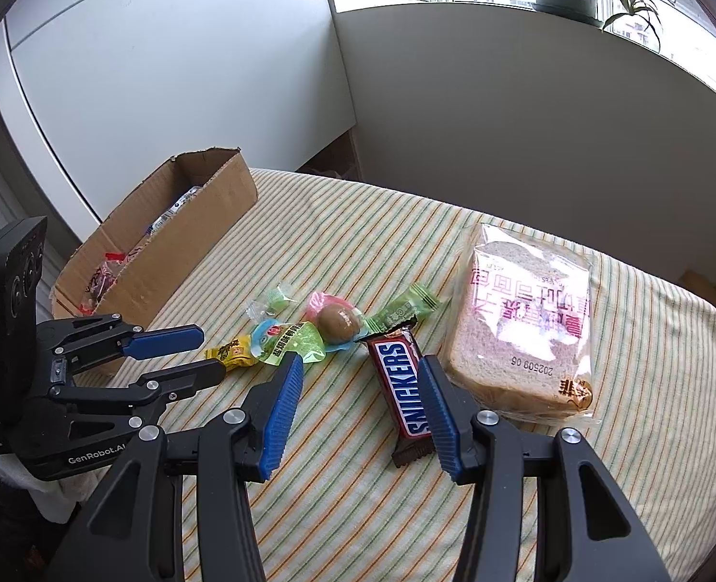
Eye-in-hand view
Which of the bagged bread loaf at (523, 322) and pixel (307, 381) is at the greater distance from the camera? -> Pixel (307, 381).
So how far away from us is pixel (407, 36) in this picture? -> 0.434 m.
Estimate the camera's range to pixel (162, 118). -> 0.311 m.
Estimate the distance between the camera and pixel (436, 300). -> 0.185 m.
